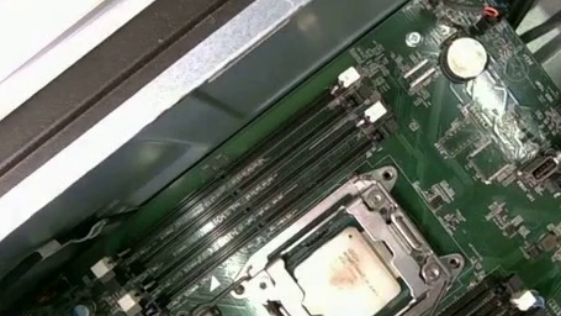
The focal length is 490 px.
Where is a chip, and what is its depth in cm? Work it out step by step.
Position in the image: (345, 275)
Opposite edges: (308, 310), (378, 257)
Size in pixels = sqrt((378 - 308)^2 + (310 - 257)^2) = 88 px
Physical size: about 4.3 cm
Distance from the camera = focal length * physical size / size in pixels = 490 * 4.3 / 88 = 23.9 cm
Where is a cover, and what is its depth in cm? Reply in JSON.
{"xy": [255, 288], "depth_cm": 24.2}
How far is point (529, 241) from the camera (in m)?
0.25
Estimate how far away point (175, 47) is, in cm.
9.8
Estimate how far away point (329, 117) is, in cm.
24.3
